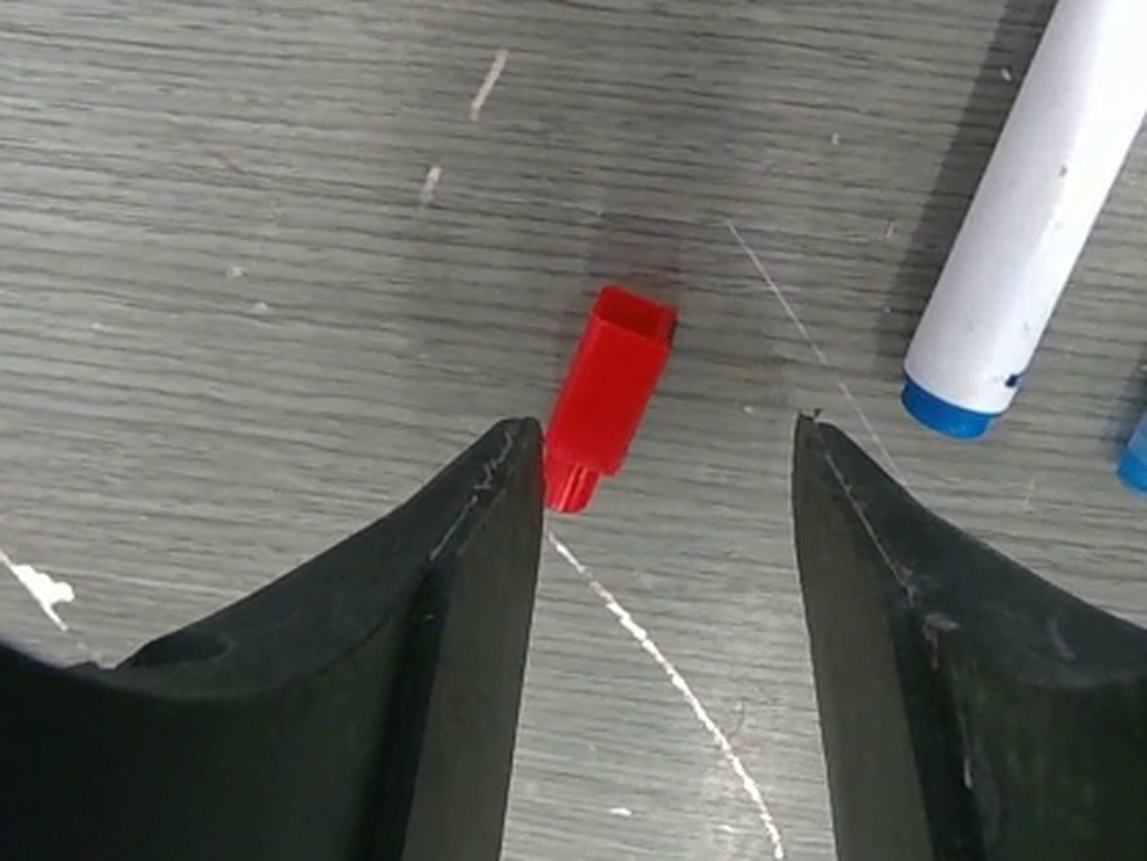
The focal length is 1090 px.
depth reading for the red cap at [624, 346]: 15 centimeters.
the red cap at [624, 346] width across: 1 centimeter.
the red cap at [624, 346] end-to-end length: 4 centimeters.
